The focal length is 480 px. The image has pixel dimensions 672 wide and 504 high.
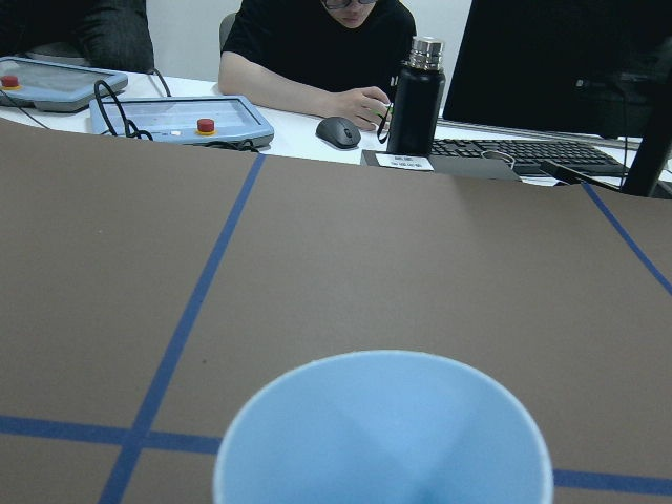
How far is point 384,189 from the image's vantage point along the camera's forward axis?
1.821ft

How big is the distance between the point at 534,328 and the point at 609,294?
0.099 m

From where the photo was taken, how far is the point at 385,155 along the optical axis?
69.0cm

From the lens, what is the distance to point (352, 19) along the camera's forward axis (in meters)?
0.961

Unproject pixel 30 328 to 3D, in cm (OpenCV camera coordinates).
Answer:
(-20.9, 5.3, 33.1)

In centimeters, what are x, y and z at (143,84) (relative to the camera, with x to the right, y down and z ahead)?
(-40.4, -34.7, 101.2)

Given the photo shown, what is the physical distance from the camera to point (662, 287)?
0.444 metres

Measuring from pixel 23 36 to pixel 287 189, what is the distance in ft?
2.924

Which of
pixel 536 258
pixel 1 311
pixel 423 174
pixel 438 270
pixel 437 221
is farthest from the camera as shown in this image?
pixel 423 174

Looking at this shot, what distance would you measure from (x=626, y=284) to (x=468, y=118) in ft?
1.130

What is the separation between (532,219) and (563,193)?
0.099 metres

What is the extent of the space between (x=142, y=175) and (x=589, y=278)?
464 millimetres

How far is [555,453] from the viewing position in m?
0.289

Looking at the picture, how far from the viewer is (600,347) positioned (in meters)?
0.370

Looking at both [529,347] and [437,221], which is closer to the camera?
[529,347]

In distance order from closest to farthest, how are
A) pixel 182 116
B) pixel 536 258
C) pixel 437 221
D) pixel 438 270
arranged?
1. pixel 438 270
2. pixel 536 258
3. pixel 437 221
4. pixel 182 116

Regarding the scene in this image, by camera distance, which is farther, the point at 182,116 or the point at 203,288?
the point at 182,116

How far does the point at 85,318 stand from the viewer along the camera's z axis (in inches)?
13.52

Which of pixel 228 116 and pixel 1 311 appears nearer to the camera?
pixel 1 311

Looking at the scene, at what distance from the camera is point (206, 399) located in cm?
29.7

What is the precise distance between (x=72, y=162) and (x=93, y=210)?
0.377 ft

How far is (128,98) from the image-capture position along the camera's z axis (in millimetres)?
904

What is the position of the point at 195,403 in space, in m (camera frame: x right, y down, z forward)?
(-0.085, 0.093, 0.295)
